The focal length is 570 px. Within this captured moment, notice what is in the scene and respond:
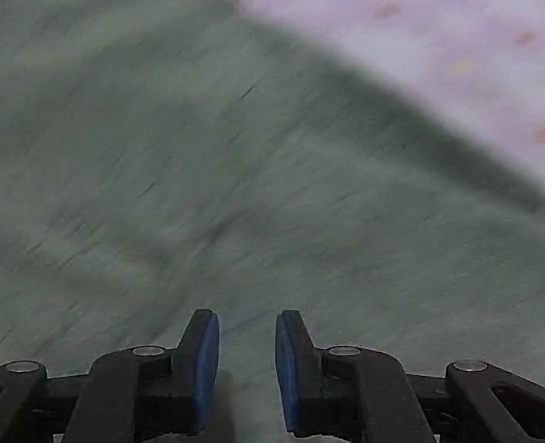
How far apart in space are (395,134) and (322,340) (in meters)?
0.090

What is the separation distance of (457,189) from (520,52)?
131 millimetres

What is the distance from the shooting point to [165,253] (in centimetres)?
20.4

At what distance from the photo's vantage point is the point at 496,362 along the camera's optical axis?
182mm

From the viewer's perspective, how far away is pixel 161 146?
0.227 m

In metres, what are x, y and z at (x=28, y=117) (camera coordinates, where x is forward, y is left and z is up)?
(0.229, 0.104, 0.044)

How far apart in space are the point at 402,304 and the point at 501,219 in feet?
0.181

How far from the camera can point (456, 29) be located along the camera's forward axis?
0.301 metres

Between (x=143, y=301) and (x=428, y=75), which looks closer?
(x=143, y=301)

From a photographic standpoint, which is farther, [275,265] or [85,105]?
[85,105]

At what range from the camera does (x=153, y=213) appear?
213mm

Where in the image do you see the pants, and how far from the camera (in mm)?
(138, 173), 221 mm

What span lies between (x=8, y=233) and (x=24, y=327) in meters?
0.041

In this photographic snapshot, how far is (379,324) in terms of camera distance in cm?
19.0

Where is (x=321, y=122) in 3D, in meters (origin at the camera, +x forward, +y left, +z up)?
(0.228, -0.019, 0.039)

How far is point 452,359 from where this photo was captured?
18.3 centimetres

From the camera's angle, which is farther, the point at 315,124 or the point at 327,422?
the point at 315,124

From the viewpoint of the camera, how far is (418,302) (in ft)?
0.638
